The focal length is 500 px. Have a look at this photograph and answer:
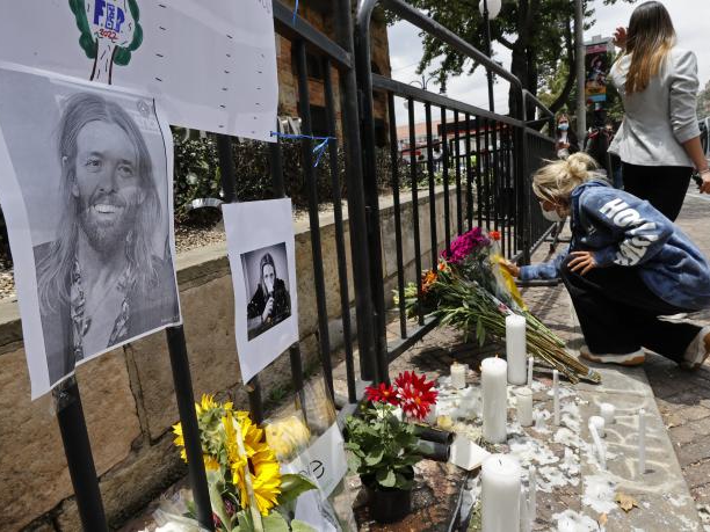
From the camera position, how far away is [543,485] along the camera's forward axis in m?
1.76

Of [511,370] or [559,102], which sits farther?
[559,102]

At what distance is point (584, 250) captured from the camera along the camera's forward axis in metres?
2.75

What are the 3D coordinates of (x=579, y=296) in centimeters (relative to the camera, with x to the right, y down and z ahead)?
(121, 16, 276)

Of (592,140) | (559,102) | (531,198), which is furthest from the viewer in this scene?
(559,102)

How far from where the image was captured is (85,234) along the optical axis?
2.11ft

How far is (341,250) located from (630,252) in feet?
5.24

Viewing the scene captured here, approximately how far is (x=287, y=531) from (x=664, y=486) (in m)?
1.43

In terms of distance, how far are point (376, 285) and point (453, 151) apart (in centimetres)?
300

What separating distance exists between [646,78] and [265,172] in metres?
2.75

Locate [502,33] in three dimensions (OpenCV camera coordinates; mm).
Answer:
(5037, -7959, 17410)

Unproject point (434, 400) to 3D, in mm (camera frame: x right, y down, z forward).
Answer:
(260, 442, 1668)

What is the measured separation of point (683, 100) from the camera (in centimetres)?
309

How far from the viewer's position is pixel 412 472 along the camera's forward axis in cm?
159

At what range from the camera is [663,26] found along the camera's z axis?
10.4 feet

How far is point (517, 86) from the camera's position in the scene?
3.98 meters

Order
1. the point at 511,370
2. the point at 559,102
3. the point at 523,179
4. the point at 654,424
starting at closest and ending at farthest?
1. the point at 654,424
2. the point at 511,370
3. the point at 523,179
4. the point at 559,102

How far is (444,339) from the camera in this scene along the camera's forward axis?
10.7 feet

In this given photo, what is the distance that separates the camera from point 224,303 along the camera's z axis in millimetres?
2110

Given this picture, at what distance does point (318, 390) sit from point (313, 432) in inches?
4.5

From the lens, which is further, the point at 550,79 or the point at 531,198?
the point at 550,79

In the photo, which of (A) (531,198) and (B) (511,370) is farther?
(A) (531,198)

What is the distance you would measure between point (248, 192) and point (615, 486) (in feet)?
10.5
